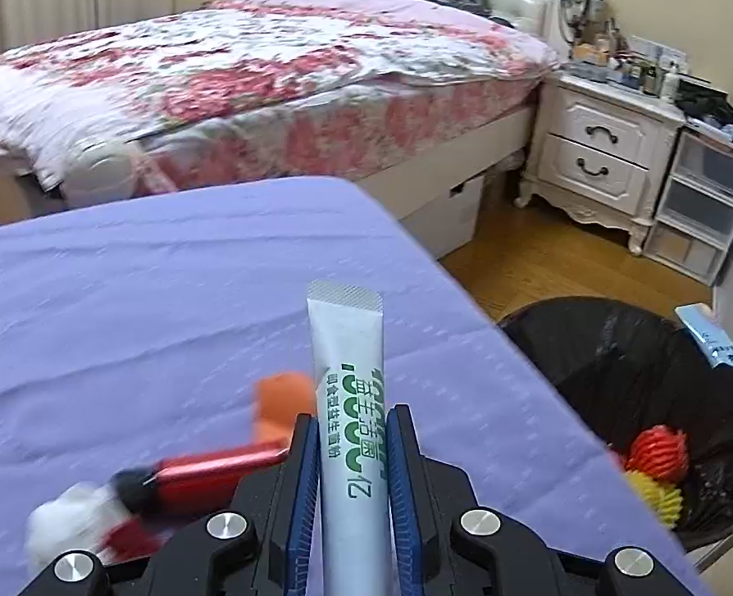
Is the camera more than 10 centimetres away from point (414, 403)? Answer: Yes.
Is point (294, 565) nearer than 20 centimetres to the camera or not? Answer: Yes.
What's the length of the vector from point (294, 565) to point (414, 403), in centimetres? Answer: 16.9
Relative to the camera, is point (675, 72) nearer than point (347, 301)? Answer: No.
